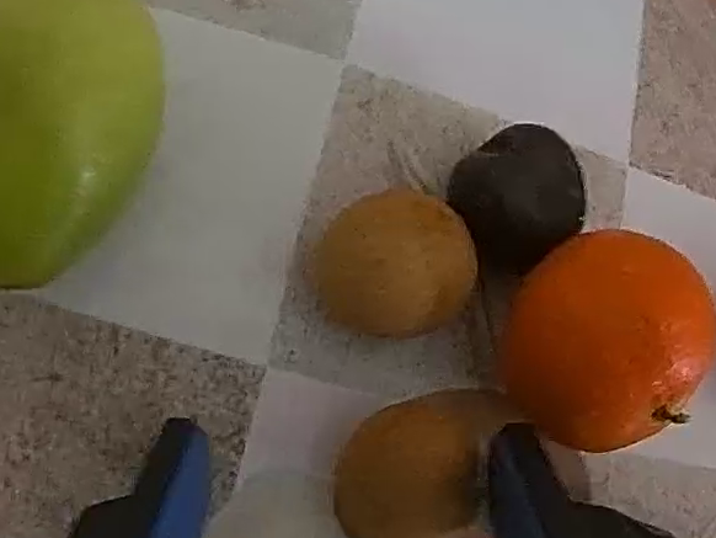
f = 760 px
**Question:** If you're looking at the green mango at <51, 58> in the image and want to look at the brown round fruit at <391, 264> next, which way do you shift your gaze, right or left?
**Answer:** Right

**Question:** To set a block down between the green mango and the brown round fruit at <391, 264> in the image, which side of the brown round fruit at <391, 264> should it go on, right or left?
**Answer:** Left

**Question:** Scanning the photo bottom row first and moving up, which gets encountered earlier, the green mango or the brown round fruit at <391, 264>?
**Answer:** The brown round fruit

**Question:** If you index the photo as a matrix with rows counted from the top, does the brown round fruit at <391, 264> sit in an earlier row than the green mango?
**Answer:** No

